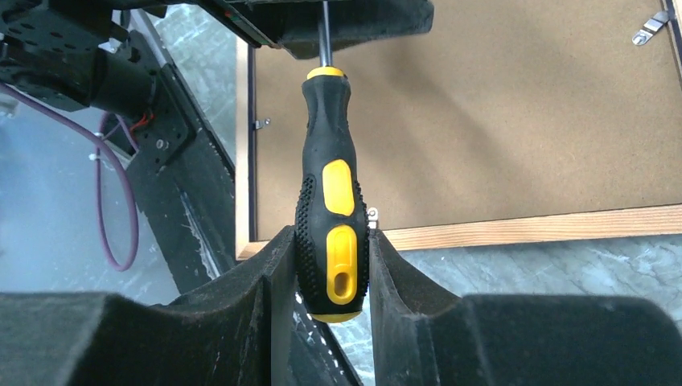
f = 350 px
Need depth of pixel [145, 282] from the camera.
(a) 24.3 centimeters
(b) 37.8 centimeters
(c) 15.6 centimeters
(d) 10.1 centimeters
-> b
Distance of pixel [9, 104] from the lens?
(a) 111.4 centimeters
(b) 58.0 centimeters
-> b
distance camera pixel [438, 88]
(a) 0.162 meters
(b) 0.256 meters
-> b
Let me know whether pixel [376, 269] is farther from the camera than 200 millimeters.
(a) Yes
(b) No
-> b
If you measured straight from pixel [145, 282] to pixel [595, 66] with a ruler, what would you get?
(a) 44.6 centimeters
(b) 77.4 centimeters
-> a
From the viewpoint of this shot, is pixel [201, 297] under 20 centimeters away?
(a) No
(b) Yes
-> b
